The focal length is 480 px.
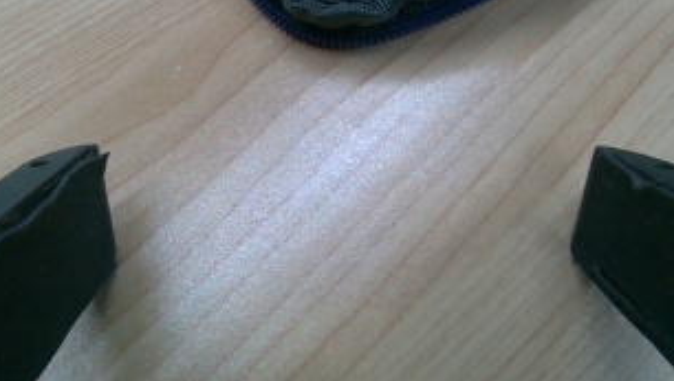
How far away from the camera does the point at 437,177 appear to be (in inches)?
4.13

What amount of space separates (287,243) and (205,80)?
44 mm

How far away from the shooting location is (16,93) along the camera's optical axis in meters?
0.11

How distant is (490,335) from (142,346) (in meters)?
0.07

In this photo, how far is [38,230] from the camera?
0.07m

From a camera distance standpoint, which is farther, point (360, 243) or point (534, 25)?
point (534, 25)

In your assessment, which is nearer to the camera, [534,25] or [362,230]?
[362,230]

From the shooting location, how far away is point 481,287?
97mm

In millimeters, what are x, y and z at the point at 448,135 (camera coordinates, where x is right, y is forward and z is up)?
(25, 109, 12)

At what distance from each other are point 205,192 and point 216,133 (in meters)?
0.01

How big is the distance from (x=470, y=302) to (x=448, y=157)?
3.1cm

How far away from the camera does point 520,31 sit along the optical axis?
0.12 metres

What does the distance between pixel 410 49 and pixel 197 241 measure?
0.07m

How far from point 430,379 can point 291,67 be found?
7.4 centimetres

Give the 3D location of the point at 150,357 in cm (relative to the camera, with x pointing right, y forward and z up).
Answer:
(-3.5, 8.9, -3.1)

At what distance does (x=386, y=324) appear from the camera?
94mm

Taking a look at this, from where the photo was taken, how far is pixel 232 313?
93mm

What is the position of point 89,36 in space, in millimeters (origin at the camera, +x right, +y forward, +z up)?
(-61, 113, 38)

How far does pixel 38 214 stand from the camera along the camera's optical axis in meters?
0.06

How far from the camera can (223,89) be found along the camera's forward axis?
0.360 feet
